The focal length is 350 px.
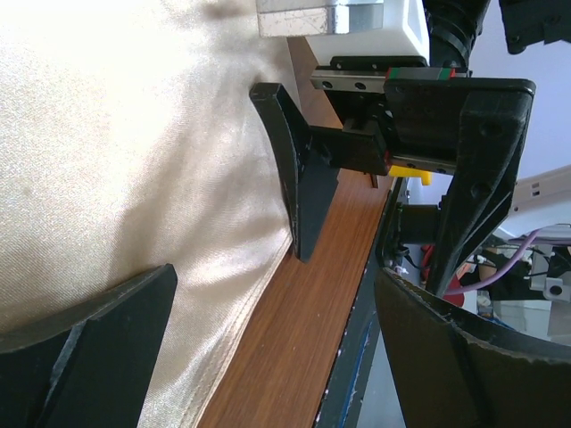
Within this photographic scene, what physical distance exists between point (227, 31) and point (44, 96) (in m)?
0.108

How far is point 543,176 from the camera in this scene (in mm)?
398

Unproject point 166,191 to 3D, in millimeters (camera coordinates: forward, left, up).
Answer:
(151, 54, 11)

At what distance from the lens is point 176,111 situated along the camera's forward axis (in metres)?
0.156

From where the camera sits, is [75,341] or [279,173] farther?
[279,173]

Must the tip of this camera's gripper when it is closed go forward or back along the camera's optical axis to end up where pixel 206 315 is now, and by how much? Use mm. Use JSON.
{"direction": "forward", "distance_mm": 26}

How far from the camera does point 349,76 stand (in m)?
0.177

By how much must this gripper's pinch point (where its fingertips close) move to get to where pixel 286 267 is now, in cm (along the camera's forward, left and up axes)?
(10.6, -0.5, -1.2)

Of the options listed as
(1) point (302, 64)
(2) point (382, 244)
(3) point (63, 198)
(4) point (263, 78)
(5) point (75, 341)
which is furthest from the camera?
(2) point (382, 244)

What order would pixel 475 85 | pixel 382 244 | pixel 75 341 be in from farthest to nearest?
pixel 382 244, pixel 475 85, pixel 75 341

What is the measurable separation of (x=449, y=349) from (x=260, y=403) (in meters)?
0.182

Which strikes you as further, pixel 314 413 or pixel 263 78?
pixel 314 413

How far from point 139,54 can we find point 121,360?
11.4 centimetres

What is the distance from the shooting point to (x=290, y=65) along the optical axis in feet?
0.811

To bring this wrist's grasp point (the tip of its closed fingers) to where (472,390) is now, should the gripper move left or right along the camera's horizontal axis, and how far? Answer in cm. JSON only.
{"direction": "right", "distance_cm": 4.5}

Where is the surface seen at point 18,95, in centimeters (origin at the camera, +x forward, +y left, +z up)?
(10.2, 8.1, 3.6)

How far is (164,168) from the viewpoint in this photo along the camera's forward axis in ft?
0.493

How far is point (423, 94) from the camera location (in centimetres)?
15.5

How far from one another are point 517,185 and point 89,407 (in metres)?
0.474

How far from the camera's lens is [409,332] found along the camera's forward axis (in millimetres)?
106

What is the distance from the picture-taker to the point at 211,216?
17.6 centimetres

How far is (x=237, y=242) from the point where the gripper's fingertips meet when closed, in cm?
5.4

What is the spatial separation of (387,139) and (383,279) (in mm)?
119

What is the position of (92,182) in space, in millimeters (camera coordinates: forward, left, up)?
(122, 70, 12)

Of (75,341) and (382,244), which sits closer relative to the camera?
(75,341)

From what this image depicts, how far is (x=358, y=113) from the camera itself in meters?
0.219

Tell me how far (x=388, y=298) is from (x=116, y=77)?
131mm
